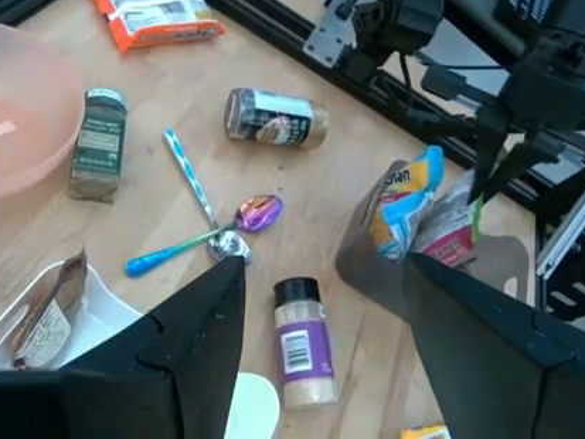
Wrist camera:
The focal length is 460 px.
If this photo were cut into a left photo and a right photo, which one, right or left, would the small brown packet at (x=40, y=339) mostly fit into?
1: left
2: right
Answer:
1
If each half of the frame held a separate inventory, which half's inventory, left or right, would be missing the small brown packet at (x=40, y=339)?
1: right
2: left
Answer:
1
